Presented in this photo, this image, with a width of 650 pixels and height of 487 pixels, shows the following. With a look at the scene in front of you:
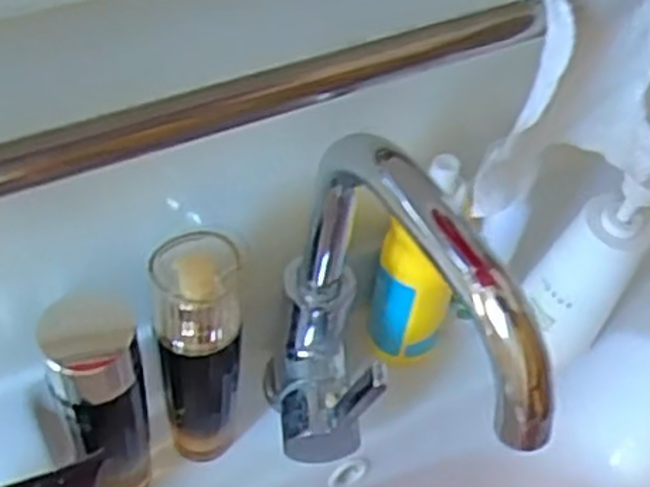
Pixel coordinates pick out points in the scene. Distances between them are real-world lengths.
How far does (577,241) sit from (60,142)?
0.34 m

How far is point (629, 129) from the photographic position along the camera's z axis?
48.2 cm

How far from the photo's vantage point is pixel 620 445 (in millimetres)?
618

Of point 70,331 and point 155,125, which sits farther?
point 70,331

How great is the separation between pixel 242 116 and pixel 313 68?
3.7cm

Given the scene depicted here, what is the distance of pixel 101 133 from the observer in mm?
308

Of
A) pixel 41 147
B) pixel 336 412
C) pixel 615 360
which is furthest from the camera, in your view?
pixel 615 360

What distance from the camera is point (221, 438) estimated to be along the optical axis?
1.727ft

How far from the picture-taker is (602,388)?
0.62m

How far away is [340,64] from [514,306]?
0.394 feet

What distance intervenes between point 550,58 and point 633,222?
15.8 cm

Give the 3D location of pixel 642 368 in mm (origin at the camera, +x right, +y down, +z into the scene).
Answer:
(224, 88, 613)

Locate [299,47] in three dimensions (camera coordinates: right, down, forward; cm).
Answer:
(-1.2, -9.5, 42.0)

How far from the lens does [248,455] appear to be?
0.53 m

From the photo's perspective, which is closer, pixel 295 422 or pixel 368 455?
pixel 295 422

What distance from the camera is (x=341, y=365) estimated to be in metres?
0.49

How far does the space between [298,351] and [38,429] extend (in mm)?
155

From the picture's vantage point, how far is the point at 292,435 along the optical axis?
1.569ft

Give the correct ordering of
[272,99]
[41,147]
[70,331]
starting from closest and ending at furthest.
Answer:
[41,147] → [272,99] → [70,331]

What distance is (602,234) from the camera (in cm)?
52.0

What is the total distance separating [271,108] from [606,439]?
1.335ft

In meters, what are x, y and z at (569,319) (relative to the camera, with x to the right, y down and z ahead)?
(0.158, 0.049, 0.559)

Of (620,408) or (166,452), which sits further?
(620,408)
